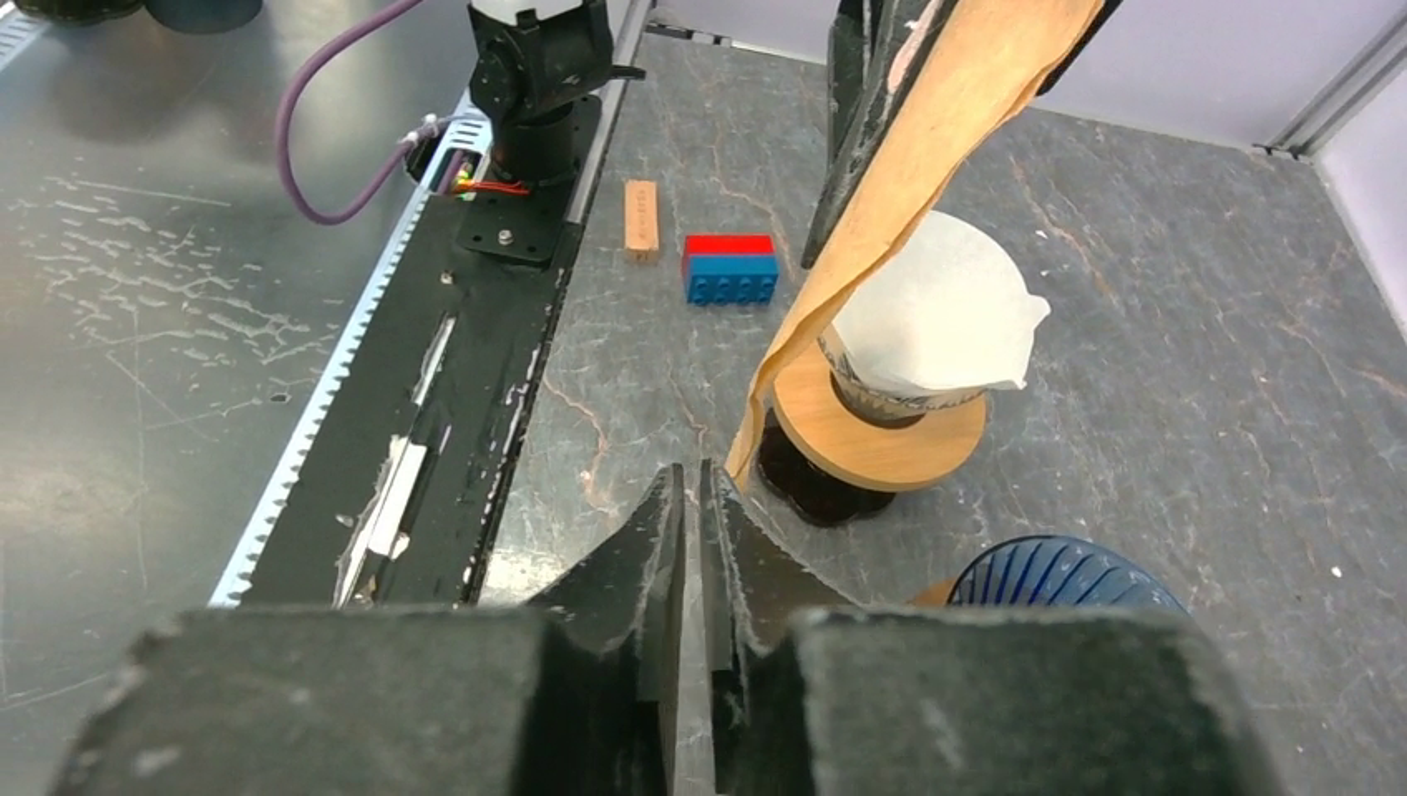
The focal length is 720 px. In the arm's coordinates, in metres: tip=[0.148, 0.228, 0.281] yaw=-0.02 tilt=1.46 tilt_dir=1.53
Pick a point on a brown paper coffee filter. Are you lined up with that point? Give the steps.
Brown paper coffee filter: pixel (1009, 40)
Where the gripper would land if it went straight down: (620, 708)
Offset right in the picture ≈ 0.035 m
Offset up in the picture ≈ 0.034 m
Picture right, in the arm's axes = (cos(yaw), sin(yaw)) = (cos(-0.02), sin(-0.02)) = (1.000, -0.020)
Picture up, in the arm's axes = (-sin(yaw), cos(yaw)) = (0.020, 1.000)
Move = offset right * picture right + offset up * picture up = 0.035 * (1.000, -0.020) + 0.034 * (0.020, 1.000) = (0.036, 0.033) m
Goal = tip + move = (0.148, 0.228) + (0.036, 0.033) = (0.184, 0.261) m
Length of the move = sqrt(0.036^2 + 0.033^2) = 0.049 m
Lined up (within 0.02 m)? 0.049 >= 0.02, so no
